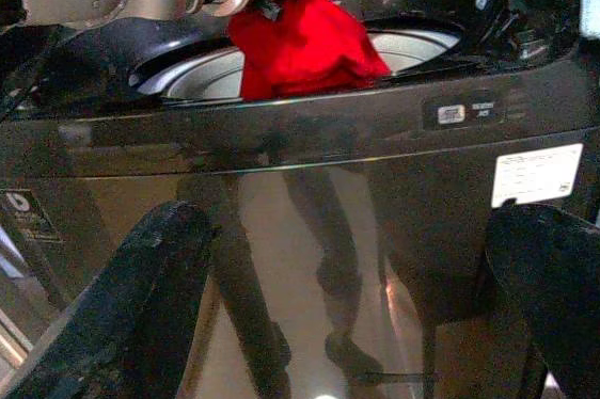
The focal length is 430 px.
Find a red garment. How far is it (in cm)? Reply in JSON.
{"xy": [316, 49], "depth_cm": 38.4}
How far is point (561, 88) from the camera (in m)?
0.299
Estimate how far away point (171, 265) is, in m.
0.076
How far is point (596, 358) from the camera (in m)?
0.069
